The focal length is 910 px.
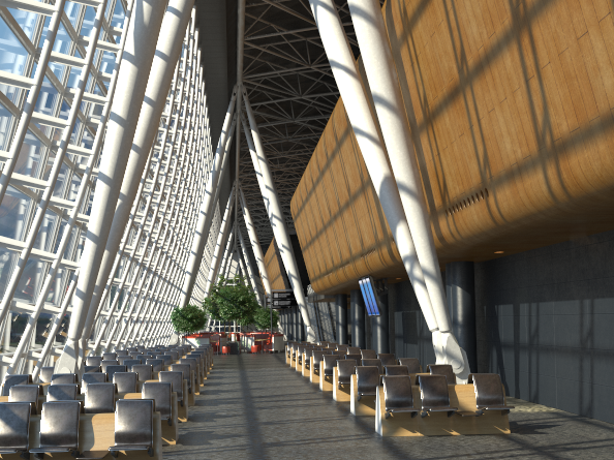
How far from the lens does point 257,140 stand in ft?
162

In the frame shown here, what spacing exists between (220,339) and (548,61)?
131 ft

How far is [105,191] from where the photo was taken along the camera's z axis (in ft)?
56.2

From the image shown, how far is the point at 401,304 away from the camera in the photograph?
32.1 m

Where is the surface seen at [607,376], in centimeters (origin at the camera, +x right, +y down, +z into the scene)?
(477, 234, 1457)

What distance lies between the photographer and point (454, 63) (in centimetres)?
1444

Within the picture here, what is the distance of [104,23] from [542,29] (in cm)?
1264

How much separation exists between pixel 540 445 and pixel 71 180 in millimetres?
13381

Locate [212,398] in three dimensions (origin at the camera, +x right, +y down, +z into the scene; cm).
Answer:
(-215, 384, 2052)

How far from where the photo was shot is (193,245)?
49.7 meters

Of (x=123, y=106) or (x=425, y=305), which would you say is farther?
(x=425, y=305)

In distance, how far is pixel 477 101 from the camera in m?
13.8

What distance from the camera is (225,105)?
5220 cm

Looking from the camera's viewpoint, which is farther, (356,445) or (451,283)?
(451,283)

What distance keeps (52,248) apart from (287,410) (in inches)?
284

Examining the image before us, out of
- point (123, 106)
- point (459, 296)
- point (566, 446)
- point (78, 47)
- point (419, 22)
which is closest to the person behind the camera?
point (566, 446)

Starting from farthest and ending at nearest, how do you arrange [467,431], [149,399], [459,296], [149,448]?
[459,296], [467,431], [149,399], [149,448]

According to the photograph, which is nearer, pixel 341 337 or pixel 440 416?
pixel 440 416

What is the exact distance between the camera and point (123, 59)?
17.0 metres

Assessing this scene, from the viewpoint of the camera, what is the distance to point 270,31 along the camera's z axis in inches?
1907

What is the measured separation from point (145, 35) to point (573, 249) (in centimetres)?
859

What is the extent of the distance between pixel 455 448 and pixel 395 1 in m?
8.63

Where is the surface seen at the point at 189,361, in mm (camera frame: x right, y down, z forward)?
(-2852, 3191, 21930)
